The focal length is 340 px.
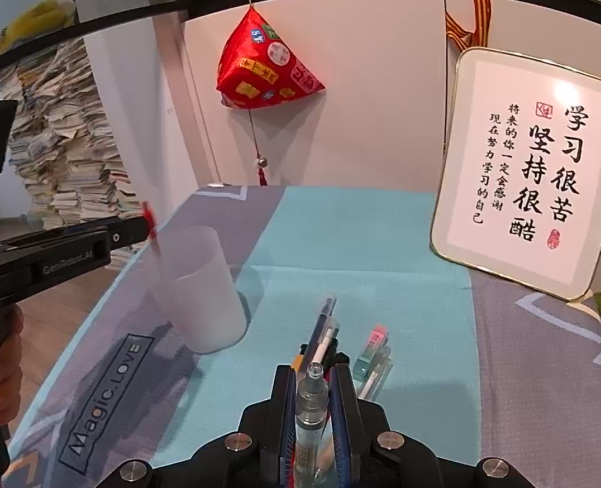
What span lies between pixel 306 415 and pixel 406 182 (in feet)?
2.152

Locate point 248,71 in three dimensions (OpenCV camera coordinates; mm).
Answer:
(-84, -283, 507)

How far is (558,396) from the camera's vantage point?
21.0 cm

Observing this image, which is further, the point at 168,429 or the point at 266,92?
the point at 266,92

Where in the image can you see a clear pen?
(311, 419)

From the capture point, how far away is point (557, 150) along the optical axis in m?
0.268

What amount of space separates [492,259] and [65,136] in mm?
1278

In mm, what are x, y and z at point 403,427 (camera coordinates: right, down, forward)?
(78, 137, 224)

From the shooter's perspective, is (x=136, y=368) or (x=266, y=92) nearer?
(x=136, y=368)

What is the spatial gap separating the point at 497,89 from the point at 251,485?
0.385 meters

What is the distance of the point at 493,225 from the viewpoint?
32.3 cm

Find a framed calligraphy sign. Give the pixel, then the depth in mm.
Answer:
(532, 167), 288 mm

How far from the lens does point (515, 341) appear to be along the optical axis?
0.263 m

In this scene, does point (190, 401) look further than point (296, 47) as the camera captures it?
No

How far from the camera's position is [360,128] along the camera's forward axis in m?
0.657

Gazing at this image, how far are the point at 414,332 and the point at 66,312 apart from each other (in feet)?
4.632

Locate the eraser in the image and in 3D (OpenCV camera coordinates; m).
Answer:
[370, 346], at (0.057, 0.083, 0.269)

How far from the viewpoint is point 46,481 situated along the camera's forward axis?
0.643 ft

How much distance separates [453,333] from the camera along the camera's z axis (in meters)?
0.285

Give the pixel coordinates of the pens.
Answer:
[319,328]

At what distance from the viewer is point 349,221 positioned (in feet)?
1.451
